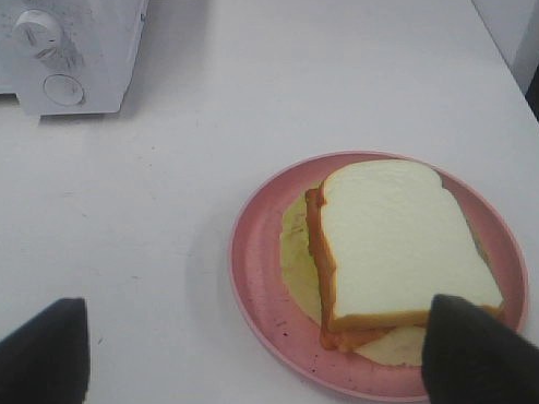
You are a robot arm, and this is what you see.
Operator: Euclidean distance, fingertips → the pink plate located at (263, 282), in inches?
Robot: My estimate: 11.3 inches.
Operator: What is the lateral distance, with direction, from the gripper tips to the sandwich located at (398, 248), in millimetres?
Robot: 101 millimetres to the right, approximately.
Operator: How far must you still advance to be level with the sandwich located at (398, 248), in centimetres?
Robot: Looks like 22.7 centimetres.
